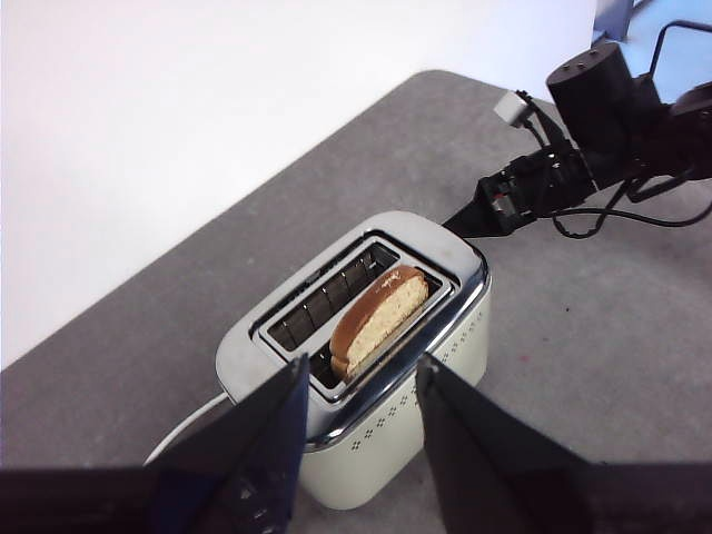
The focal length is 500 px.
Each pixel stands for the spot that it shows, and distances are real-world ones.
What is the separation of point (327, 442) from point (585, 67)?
39.5 centimetres

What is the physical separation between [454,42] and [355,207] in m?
0.526

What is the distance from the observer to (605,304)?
0.624m

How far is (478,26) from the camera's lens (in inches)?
44.24

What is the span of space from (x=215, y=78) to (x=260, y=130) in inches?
4.78

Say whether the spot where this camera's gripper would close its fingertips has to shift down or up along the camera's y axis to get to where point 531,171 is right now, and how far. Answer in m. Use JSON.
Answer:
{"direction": "up", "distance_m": 0.136}

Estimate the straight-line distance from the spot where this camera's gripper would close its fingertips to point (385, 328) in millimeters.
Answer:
298

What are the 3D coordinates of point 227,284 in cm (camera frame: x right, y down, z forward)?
(-20.2, 2.4, 74.5)

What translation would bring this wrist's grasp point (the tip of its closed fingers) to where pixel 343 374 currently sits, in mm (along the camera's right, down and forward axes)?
(-18, 56, 281)

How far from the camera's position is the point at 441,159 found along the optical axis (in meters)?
0.857

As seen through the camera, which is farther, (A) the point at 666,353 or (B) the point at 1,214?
(B) the point at 1,214

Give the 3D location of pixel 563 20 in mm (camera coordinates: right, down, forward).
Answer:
(545, -678, 1392)

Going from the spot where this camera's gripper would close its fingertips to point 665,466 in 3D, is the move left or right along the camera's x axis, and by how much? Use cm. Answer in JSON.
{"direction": "right", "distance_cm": 3.3}

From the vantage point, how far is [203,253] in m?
0.796

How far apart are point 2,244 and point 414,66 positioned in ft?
2.584

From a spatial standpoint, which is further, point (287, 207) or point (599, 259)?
point (287, 207)

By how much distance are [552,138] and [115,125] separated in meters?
0.539

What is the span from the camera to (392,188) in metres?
0.828

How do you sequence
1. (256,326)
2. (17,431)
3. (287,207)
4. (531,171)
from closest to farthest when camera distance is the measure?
(256,326), (531,171), (17,431), (287,207)

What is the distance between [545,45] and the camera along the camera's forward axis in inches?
54.79

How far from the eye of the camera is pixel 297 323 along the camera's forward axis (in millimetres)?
480

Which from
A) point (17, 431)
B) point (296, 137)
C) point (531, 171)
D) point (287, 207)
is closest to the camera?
point (531, 171)

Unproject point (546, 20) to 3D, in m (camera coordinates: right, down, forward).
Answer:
(0.477, -0.648, 1.330)

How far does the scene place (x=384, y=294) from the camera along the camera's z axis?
41.9 centimetres

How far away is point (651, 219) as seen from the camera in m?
0.697

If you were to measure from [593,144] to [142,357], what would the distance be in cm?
60.5

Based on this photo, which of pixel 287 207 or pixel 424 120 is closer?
pixel 287 207
